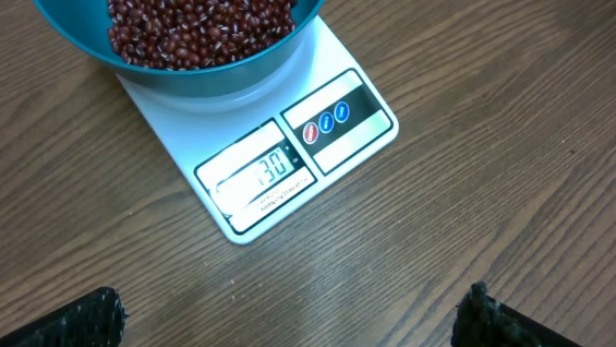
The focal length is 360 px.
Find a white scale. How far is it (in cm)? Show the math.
Position in the image: (264, 143)
Edge pixels: (178, 165), (344, 49)
Apparent size = sqrt((344 - 178)**2 + (165 - 49)**2) = 203 px
Real size ~ 15.0 cm
Depth = focal length * real size / apparent size = 360 * 15.0 / 203 = 26.6 cm
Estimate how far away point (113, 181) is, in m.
0.26
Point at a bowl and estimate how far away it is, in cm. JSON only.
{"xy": [72, 6], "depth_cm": 20.3}
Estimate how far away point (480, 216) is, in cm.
27.1
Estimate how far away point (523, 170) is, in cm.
28.2
